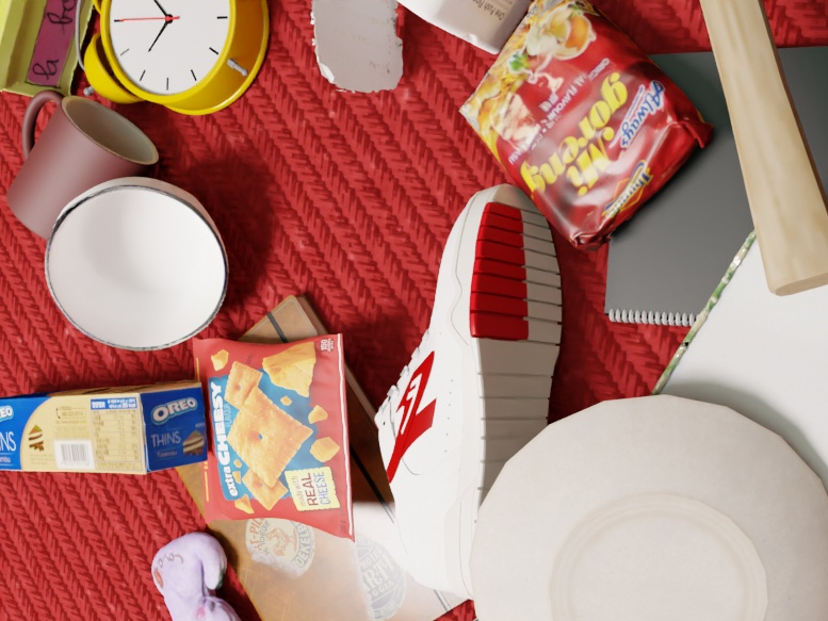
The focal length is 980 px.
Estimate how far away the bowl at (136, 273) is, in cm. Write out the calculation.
Endpoints: (44, 263), (227, 263)
Physical span: about 12.3 cm
Span in the image = 227 - 44 = 183 px
Depth = focal length * physical span / span in the image = 980 * 12.3 / 183 = 65.9 cm
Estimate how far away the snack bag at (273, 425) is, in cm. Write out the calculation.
Endpoints: (335, 334), (335, 536)
Physical span: about 13.3 cm
Span in the image = 536 - 334 = 202 px
Depth = focal length * physical span / span in the image = 980 * 13.3 / 202 = 64.5 cm
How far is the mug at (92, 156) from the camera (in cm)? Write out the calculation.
Endpoints: (10, 208), (136, 125)
Physical span: about 10.8 cm
Span in the image = sqrt((136 - 10)^2 + (208 - 125)^2) = 151 px
Depth = focal length * physical span / span in the image = 980 * 10.8 / 151 = 70.1 cm
